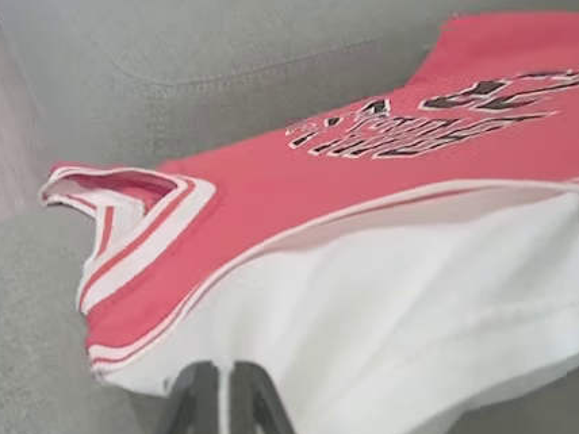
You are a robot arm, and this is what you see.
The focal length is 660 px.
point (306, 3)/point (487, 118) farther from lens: Point (306, 3)
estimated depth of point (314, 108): 56.4 cm
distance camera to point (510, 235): 16.5 cm
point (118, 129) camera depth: 56.1 cm
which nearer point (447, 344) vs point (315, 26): Point (447, 344)
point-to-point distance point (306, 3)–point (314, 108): 9.8 cm
